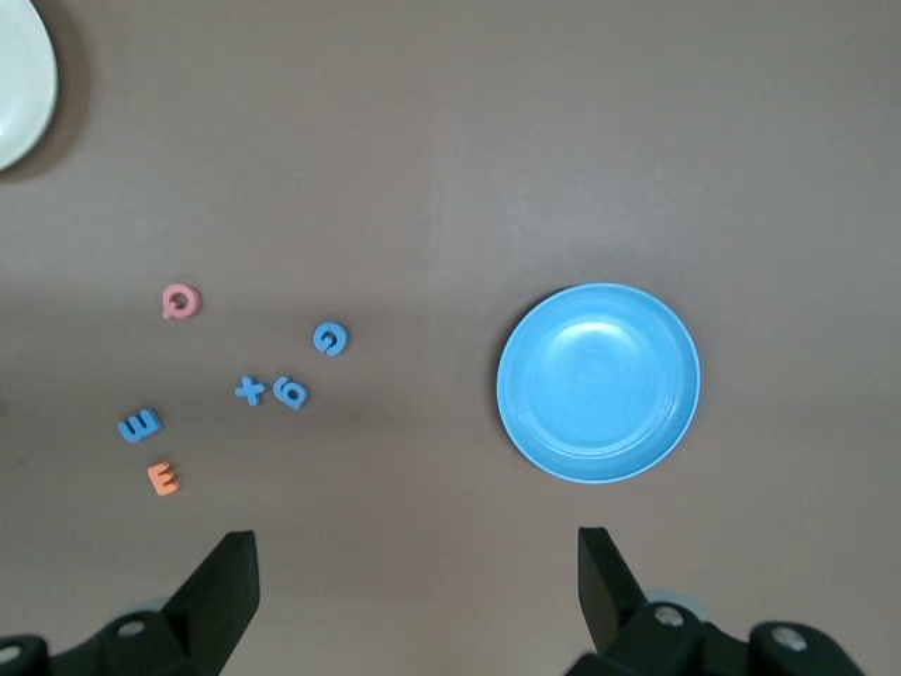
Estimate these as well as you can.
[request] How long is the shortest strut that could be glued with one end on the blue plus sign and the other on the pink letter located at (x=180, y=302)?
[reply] 0.08 meters
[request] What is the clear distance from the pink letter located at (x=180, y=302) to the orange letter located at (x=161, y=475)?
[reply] 0.15 meters
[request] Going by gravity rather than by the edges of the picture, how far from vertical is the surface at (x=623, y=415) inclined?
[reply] 89 deg
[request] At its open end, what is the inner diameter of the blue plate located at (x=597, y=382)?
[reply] 0.19 meters
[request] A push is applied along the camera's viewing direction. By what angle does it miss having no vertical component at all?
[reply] 83 deg
